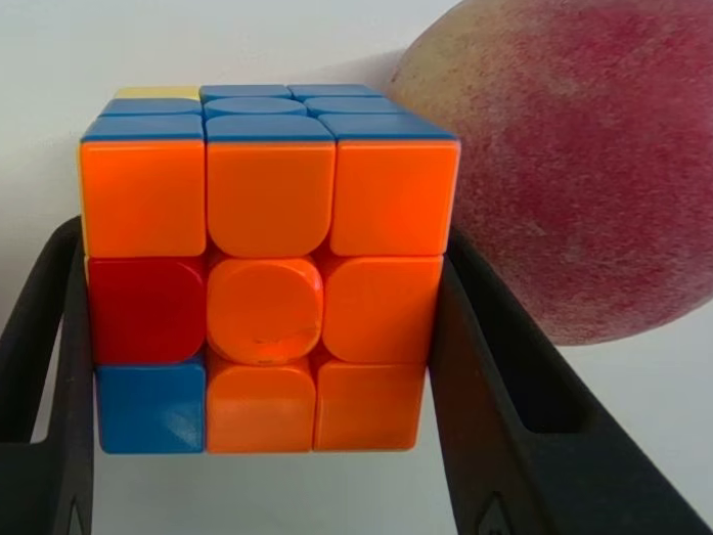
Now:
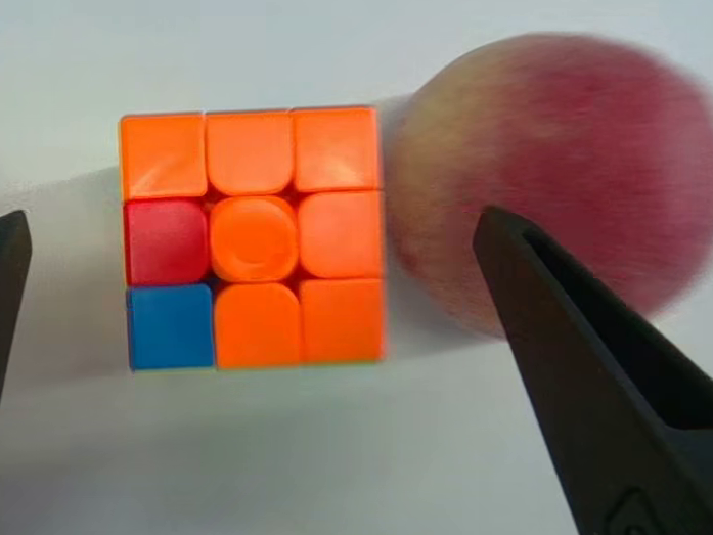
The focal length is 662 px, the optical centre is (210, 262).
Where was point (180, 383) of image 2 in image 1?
hidden
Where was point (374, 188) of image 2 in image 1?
moved
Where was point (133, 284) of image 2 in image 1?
moved
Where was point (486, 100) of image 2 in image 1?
[493, 52]
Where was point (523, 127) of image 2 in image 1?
[539, 84]
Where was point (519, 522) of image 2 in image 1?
out of view
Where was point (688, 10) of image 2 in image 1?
out of view
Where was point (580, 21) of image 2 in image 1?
out of view
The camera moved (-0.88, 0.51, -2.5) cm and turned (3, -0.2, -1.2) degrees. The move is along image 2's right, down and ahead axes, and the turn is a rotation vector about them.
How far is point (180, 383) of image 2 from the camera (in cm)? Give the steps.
Same point in image 1: hidden, so can't triangulate
Depth ≈ 20.3 cm
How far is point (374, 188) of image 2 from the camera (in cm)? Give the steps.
Same point in image 1: it moved, so can't triangulate
Depth ≈ 14.4 cm
